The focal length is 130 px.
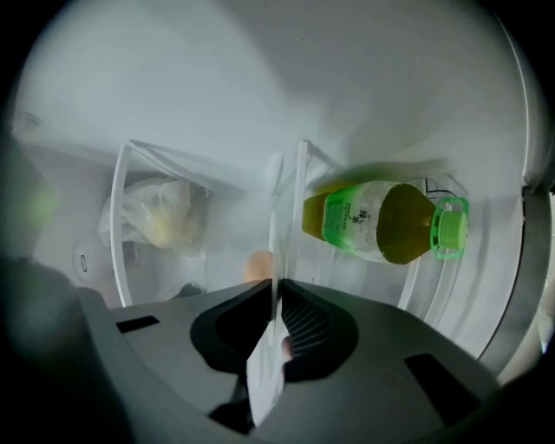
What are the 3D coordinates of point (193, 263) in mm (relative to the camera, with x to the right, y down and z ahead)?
(-267, 137, 364)

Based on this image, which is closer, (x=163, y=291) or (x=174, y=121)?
(x=174, y=121)

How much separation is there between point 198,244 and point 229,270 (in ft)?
0.406

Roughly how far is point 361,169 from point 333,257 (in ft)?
0.874

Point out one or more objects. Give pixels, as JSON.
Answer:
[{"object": "plate", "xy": [265, 372]}]

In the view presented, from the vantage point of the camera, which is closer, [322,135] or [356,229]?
[322,135]

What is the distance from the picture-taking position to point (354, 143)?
98 millimetres

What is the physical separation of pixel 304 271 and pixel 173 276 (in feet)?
1.449

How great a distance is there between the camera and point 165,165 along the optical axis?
157 mm

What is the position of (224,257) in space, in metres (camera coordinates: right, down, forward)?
(-0.164, 0.116, 0.375)

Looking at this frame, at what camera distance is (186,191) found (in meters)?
0.245

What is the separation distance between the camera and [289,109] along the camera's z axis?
7.3 cm

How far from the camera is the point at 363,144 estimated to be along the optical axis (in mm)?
95

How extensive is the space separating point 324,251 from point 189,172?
0.381 meters

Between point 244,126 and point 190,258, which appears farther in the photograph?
point 190,258

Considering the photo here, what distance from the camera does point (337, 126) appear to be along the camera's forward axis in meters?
0.082

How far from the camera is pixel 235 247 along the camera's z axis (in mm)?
377

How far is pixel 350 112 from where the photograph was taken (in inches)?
2.57
